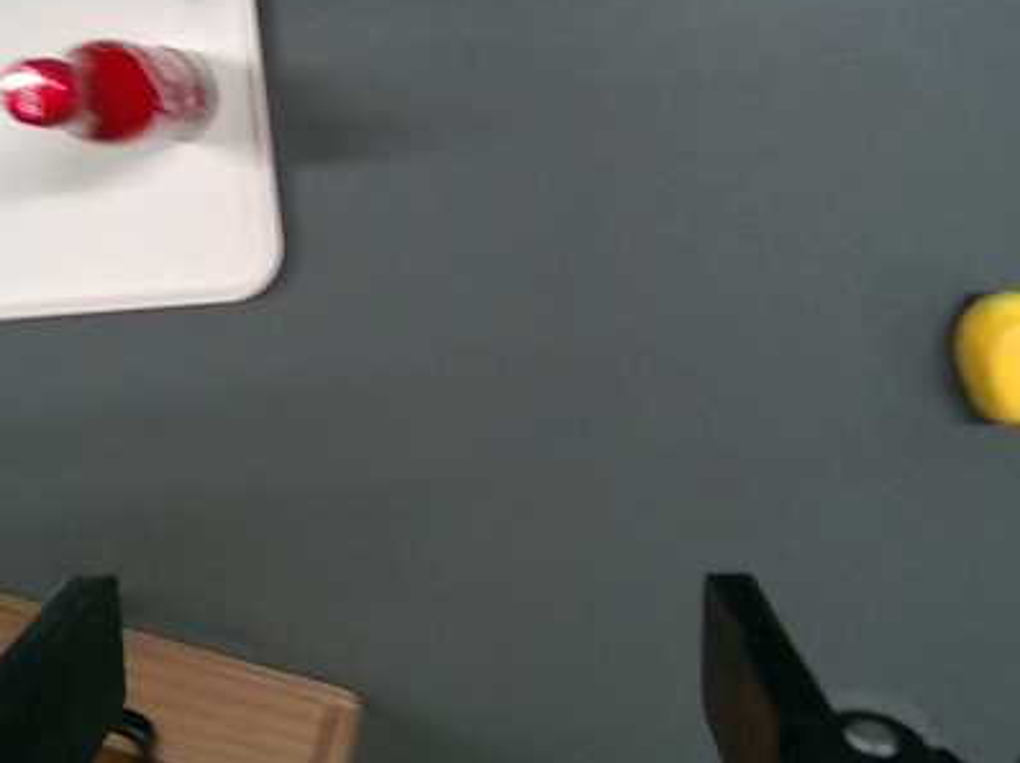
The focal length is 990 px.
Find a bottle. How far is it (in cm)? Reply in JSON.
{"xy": [111, 93], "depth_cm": 43.8}
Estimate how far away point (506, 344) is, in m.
0.60
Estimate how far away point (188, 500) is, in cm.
61.6
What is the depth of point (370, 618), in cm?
62.9
